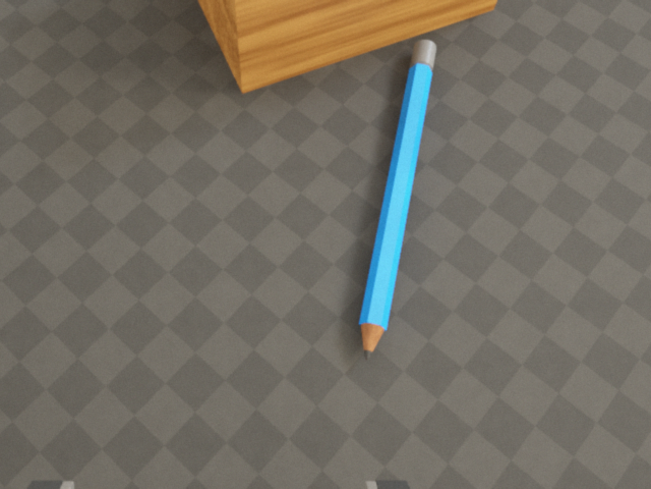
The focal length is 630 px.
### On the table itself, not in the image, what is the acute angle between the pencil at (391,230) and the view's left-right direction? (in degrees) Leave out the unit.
78

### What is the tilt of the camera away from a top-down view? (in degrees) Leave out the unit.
25

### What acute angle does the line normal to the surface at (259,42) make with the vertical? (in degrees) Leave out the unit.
90

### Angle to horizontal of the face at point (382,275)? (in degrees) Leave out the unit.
0

